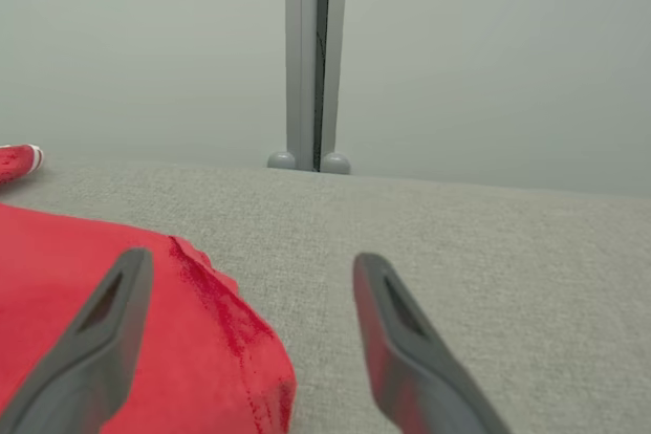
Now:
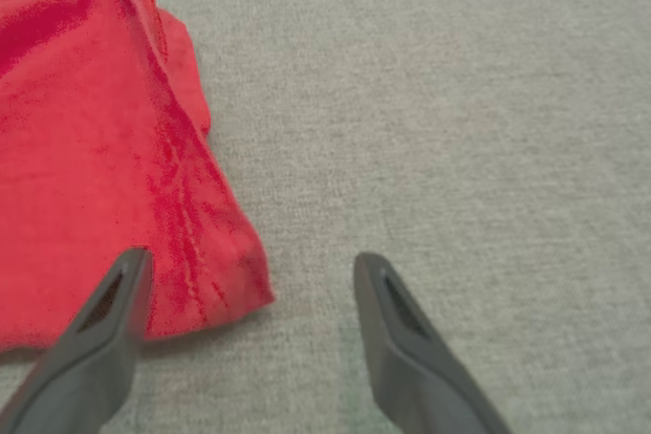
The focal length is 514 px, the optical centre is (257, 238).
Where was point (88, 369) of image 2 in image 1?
on the gripper
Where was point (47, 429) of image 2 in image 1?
on the gripper
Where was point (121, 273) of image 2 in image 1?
on the gripper
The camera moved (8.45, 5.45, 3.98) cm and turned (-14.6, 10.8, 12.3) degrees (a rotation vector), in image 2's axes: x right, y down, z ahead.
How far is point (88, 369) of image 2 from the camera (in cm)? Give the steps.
In image 1: it moves with the camera, so can't triangulate
Depth ~ 7.7 cm
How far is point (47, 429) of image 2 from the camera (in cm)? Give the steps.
In image 1: it moves with the camera, so can't triangulate
Depth ~ 6.7 cm
